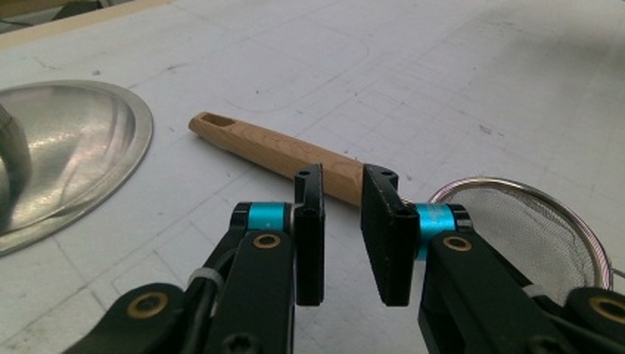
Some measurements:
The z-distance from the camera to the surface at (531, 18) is three hundred forty-seven millimetres.
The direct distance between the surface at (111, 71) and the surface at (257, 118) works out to one hundred thirty millimetres.
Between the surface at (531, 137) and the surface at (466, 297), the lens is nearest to the surface at (466, 297).
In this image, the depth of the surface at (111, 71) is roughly two hundred forty-three millimetres.
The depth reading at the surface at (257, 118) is two hundred nine millimetres.
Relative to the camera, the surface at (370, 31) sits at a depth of three hundred ten millimetres.
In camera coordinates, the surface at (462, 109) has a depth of two hundred twenty-four millimetres.
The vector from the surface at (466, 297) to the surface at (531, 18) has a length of four hundred ten millimetres.
